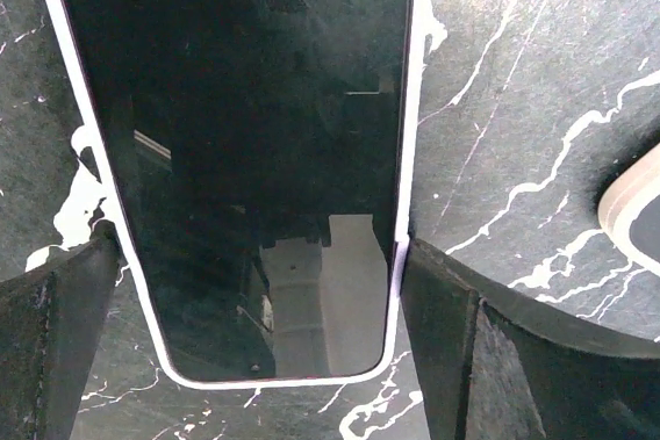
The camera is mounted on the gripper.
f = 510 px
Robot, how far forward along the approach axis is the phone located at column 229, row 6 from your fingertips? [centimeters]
1.5 cm
